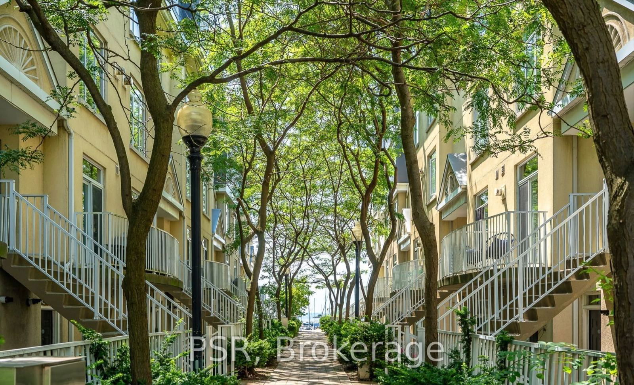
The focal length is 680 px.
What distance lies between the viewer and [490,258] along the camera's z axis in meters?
15.7

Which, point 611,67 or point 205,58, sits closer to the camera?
point 611,67

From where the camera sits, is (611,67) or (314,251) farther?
(314,251)

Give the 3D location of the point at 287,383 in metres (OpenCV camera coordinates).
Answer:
(-0.72, 4.74, 16.81)

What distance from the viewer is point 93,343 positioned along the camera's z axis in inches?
351

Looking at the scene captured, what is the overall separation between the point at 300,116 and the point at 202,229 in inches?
600

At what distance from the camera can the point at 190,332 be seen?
1355cm

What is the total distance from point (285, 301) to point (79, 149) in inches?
1391

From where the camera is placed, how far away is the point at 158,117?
8.18 meters

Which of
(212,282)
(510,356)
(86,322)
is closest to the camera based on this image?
(510,356)

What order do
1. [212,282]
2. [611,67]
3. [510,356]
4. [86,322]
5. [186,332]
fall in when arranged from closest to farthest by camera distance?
[611,67], [510,356], [86,322], [186,332], [212,282]

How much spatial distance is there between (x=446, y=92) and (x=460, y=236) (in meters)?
7.70

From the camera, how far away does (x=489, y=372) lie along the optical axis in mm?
8789

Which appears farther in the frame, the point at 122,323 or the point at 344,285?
the point at 344,285

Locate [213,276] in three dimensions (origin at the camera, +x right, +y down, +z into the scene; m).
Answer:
(-3.77, 3.06, 24.80)

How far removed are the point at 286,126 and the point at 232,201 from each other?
17.4 m

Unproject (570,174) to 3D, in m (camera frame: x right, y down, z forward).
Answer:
(5.46, -0.40, 14.66)

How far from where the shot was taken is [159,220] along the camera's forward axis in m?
24.7

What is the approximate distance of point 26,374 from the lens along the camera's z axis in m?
2.60

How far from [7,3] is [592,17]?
1073 centimetres

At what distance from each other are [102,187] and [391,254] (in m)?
29.7

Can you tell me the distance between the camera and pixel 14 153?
10.5 m

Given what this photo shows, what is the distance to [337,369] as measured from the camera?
20922 millimetres
